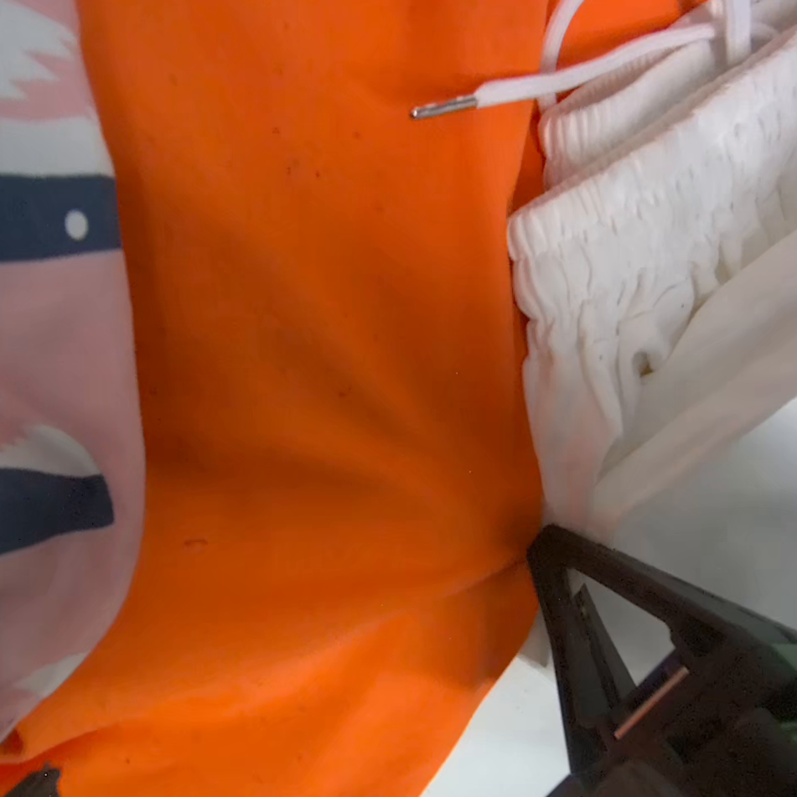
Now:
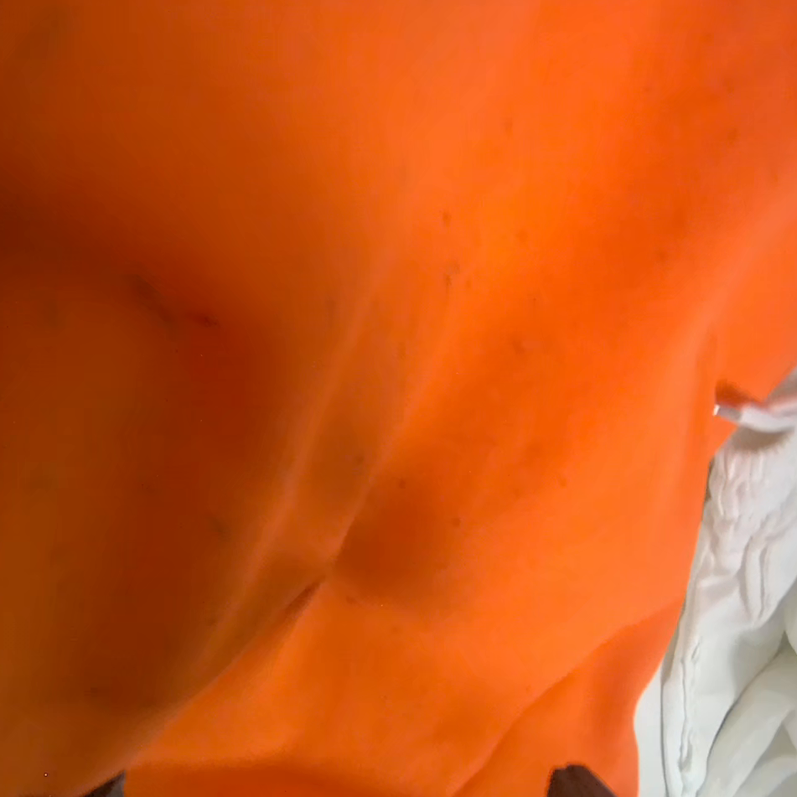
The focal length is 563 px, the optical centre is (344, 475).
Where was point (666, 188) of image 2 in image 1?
[454, 28]
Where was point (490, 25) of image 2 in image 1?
out of view
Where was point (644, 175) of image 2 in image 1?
[436, 24]
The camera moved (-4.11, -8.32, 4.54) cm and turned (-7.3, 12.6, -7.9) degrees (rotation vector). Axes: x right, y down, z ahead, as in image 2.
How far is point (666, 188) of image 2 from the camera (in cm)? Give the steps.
Same point in image 1: (454, 28)
Lens distortion: small, but non-square pixels can throw off triangulation
Depth by eye ≈ 9.6 cm
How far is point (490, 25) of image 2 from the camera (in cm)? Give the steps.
Same point in image 1: out of view, so can't triangulate
Depth by eye ≈ 7.4 cm
